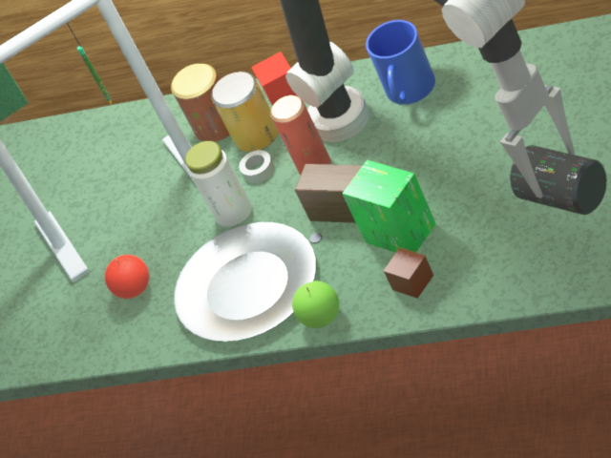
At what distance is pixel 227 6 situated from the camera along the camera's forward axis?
331.7 cm

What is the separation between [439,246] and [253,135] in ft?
1.270

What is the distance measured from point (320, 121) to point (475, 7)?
0.651 m

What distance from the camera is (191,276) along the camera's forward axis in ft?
9.458

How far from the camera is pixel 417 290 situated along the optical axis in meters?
2.723

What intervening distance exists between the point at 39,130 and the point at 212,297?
0.553 metres

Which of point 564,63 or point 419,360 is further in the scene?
point 419,360

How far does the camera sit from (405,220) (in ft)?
8.992

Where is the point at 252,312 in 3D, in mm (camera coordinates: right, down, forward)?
(-76, 120, 2808)

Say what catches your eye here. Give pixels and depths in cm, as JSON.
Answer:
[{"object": "can", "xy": [244, 112], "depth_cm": 296.3}, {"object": "box", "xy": [389, 207], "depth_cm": 270.3}]

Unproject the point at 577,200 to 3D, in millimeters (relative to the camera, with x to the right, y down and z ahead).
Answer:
(352, -36, 2535)

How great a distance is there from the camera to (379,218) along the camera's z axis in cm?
274.5

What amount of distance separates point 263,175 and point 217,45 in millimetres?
485

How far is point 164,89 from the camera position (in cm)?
348.3

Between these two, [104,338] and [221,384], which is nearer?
[104,338]

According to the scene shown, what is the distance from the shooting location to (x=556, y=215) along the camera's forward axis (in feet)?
9.006

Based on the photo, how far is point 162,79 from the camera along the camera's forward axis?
11.368ft

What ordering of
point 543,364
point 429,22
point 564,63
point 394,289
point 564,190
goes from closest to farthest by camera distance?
point 564,190
point 394,289
point 564,63
point 429,22
point 543,364
